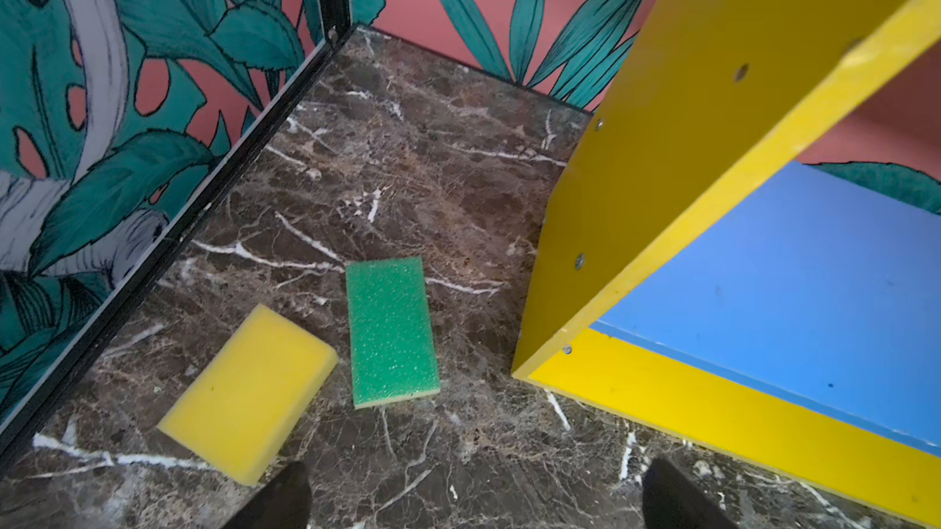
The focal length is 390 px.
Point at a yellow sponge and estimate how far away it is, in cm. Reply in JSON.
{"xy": [235, 415], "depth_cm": 27.1}
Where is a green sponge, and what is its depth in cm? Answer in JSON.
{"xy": [386, 287], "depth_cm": 34.6}
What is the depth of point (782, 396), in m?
0.236
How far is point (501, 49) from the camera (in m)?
0.544
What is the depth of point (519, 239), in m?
0.422
